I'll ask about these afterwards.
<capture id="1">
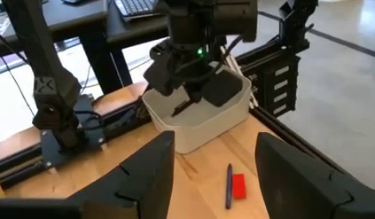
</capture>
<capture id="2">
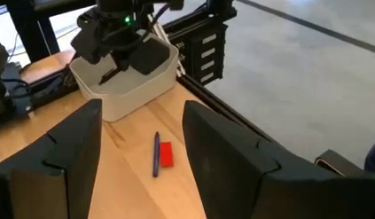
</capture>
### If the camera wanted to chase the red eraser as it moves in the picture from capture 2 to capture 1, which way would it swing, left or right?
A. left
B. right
B

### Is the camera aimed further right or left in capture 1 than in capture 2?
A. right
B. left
B

